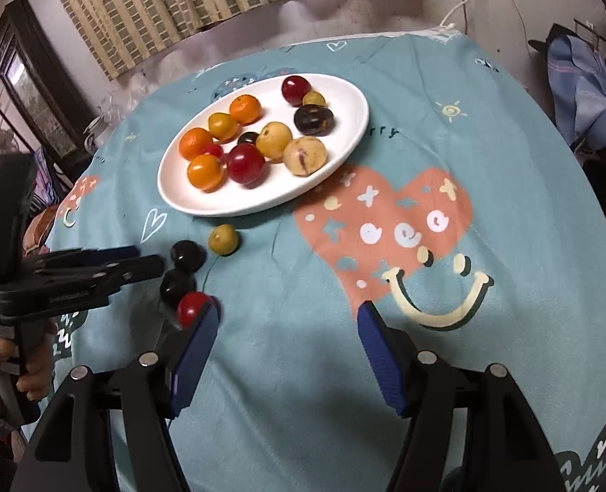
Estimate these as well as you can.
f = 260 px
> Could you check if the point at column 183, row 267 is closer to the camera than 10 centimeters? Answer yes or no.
no
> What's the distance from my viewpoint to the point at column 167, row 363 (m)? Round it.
0.07 meters
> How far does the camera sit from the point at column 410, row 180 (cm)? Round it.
21 centimeters
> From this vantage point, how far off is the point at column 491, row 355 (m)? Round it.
0.13 meters
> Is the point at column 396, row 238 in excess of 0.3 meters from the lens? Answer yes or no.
no
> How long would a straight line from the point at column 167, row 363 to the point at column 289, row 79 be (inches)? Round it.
13 inches
